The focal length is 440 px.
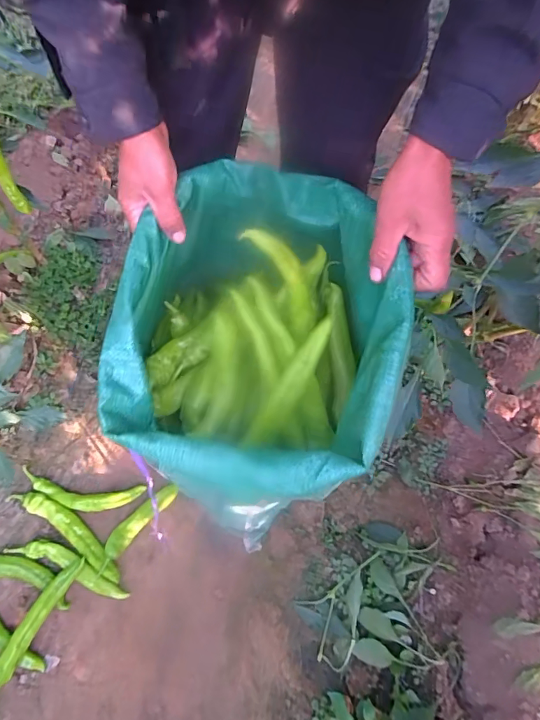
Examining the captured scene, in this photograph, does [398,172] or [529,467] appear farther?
[529,467]

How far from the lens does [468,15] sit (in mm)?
349

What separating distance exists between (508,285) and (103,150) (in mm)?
1180

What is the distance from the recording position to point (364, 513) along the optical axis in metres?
0.892

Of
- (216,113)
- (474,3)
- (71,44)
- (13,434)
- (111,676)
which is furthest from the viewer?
(13,434)

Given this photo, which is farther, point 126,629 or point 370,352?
point 126,629

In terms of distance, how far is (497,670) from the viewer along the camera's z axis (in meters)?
0.702

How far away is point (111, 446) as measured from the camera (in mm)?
967

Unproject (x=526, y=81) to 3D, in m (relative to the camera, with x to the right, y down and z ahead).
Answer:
(0.215, -0.235, 0.360)

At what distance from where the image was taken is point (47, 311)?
3.458 feet

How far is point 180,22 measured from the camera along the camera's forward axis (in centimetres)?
45.5

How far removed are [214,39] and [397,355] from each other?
0.418 meters

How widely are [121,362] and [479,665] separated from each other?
2.328 feet

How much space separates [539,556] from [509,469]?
5.72 inches

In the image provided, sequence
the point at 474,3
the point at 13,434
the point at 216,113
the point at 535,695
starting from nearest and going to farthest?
the point at 474,3 < the point at 216,113 < the point at 535,695 < the point at 13,434

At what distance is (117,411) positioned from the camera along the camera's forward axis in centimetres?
45.8

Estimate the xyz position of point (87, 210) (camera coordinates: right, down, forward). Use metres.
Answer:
(-0.510, -0.417, 1.189)

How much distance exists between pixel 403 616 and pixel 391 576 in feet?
0.211

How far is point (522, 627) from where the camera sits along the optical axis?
71.7 cm

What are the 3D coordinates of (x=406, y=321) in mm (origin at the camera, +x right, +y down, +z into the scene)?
(129, -38, 417)

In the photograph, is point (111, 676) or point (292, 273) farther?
point (111, 676)

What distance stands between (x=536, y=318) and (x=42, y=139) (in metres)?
1.329

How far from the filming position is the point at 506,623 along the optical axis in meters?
0.729
